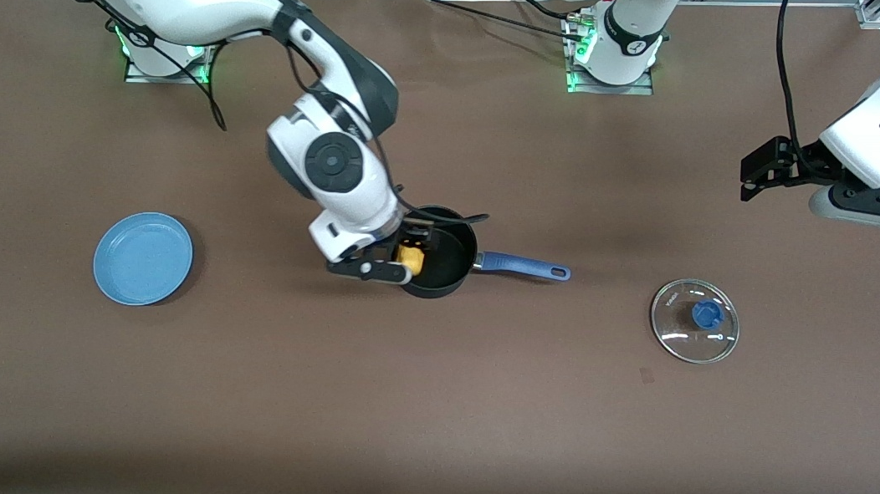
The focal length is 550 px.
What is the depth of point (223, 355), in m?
1.054
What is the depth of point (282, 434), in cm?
100.7
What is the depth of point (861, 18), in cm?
131.9
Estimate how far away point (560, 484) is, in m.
0.979
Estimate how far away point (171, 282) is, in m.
1.097
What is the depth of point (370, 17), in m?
1.301
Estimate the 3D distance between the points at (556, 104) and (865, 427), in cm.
86.4
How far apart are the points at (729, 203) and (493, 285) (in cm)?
54.5
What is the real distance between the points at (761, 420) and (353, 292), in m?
0.802
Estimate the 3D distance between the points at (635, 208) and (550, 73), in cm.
37.3
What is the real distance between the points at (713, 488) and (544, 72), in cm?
92.3
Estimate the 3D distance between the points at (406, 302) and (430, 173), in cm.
29.5
